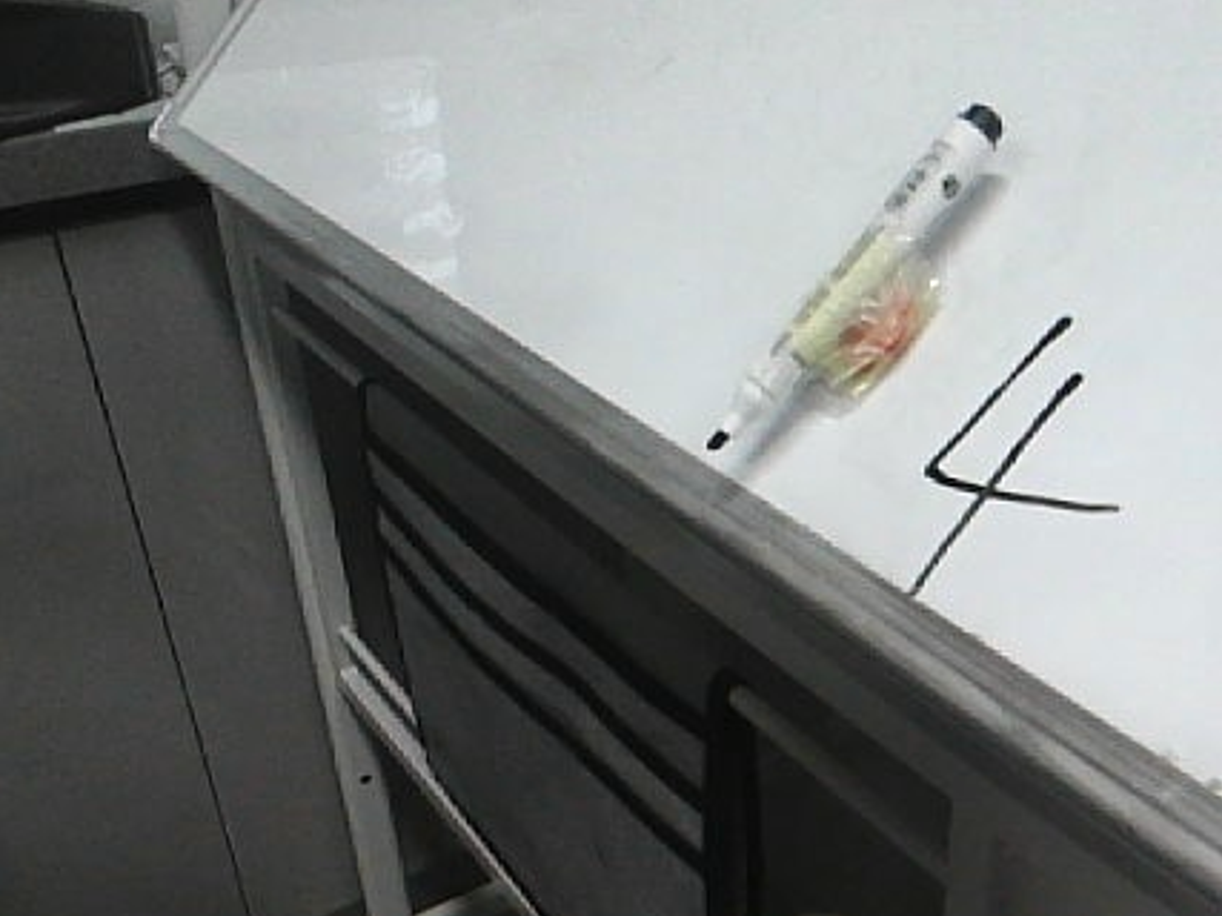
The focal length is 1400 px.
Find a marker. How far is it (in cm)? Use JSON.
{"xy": [937, 181], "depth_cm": 42.1}
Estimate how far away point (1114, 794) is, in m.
0.330
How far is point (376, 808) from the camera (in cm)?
131.7
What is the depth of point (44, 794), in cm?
113.5
